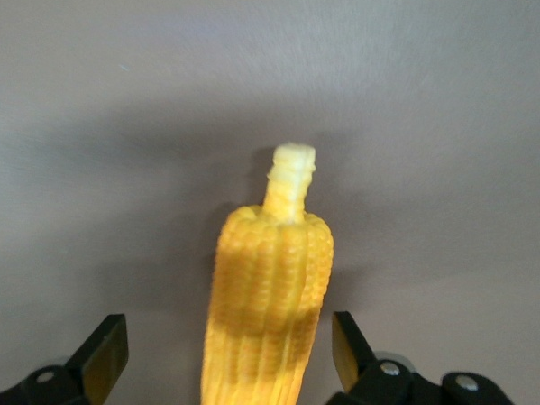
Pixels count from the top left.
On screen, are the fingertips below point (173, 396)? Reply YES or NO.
NO

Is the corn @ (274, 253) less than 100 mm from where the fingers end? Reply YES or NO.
YES

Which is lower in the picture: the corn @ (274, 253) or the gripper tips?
the gripper tips

